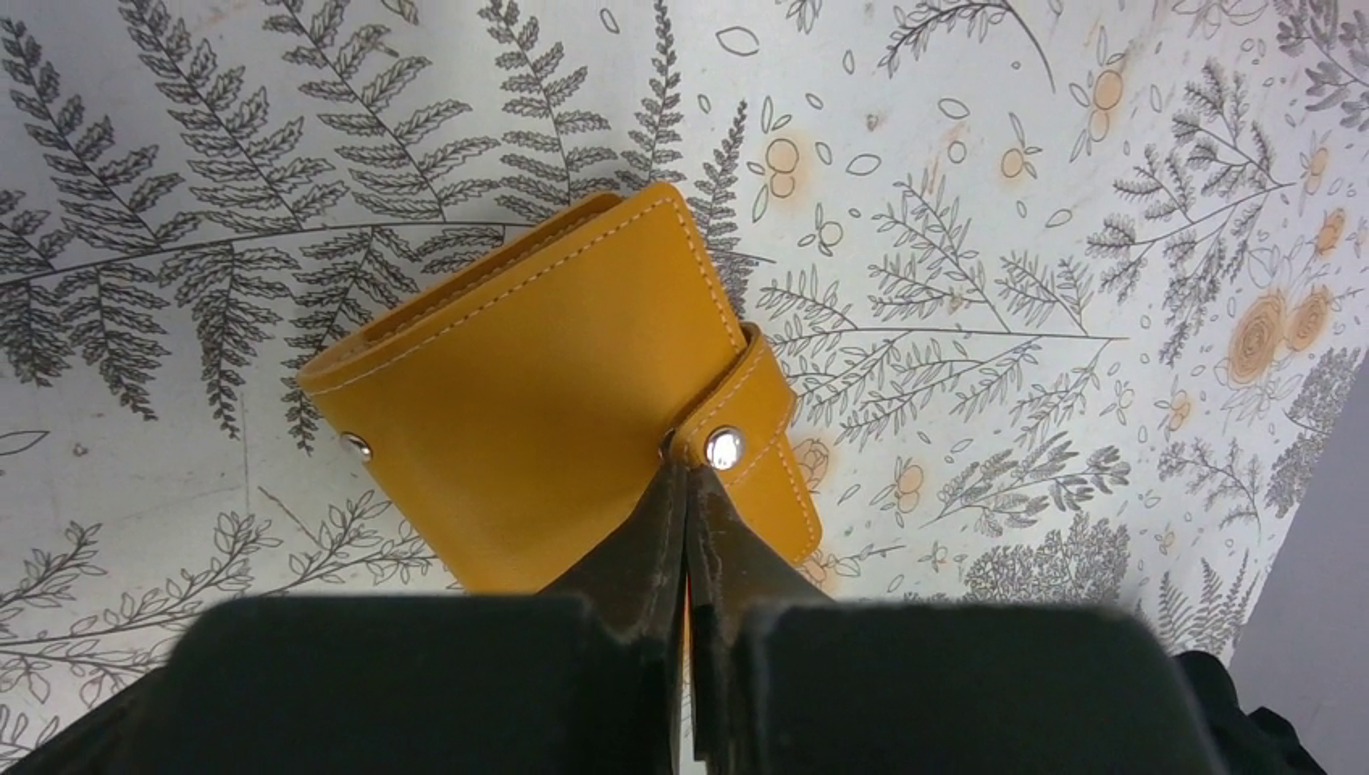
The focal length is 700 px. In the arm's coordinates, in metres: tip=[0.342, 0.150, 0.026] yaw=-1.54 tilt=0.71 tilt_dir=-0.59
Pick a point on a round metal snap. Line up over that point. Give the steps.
Round metal snap: pixel (725, 448)
Spot straight below the gripper: (644, 443)
Gap right in the image ≈ 0.009 m
Gap up in the image ≈ 0.006 m
Image right, in the arm's axes = (cos(yaw), sin(yaw)) = (cos(-1.54), sin(-1.54)) = (0.031, -1.000)
Image up, in the arm's axes = (-sin(yaw), cos(yaw)) = (1.000, 0.031)
Move = gap right × image right + gap up × image up = 0.009 × (0.031, -1.000) + 0.006 × (1.000, 0.031) = (0.006, -0.009) m
Target = tip + move = (0.342, 0.150) + (0.006, -0.009) = (0.348, 0.141) m
Distance to move = √(0.006² + (-0.009)²) = 0.011 m
Lined up already (within 0.02 m)? 0.011 < 0.02, so yes
